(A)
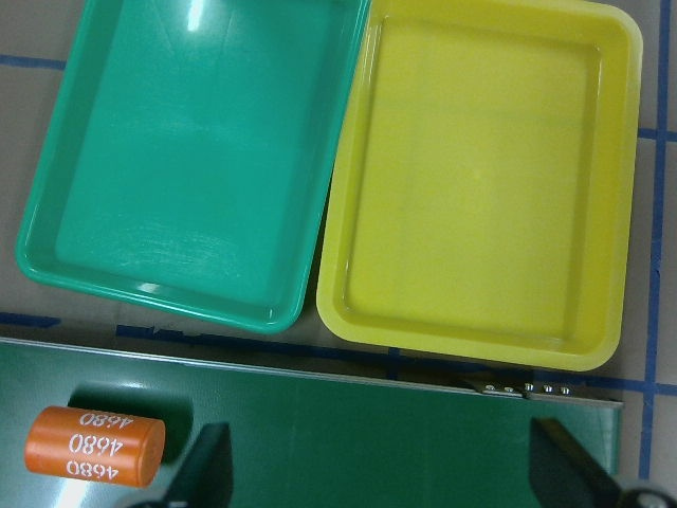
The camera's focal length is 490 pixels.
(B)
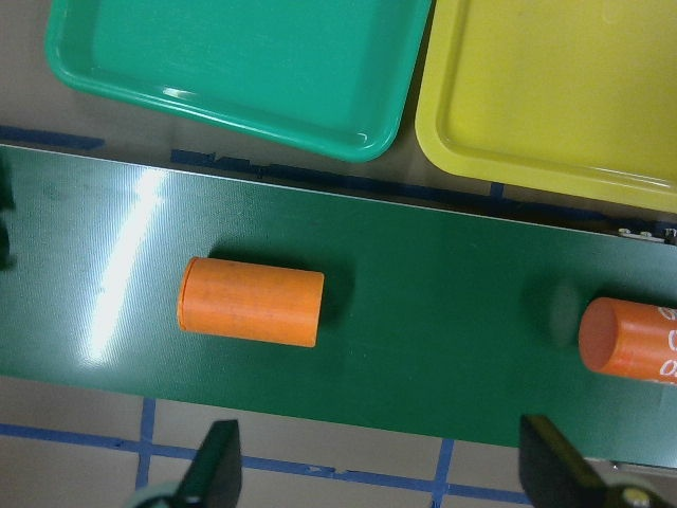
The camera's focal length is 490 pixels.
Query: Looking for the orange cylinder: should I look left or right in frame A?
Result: left
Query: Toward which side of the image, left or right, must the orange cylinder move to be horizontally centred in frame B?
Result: right
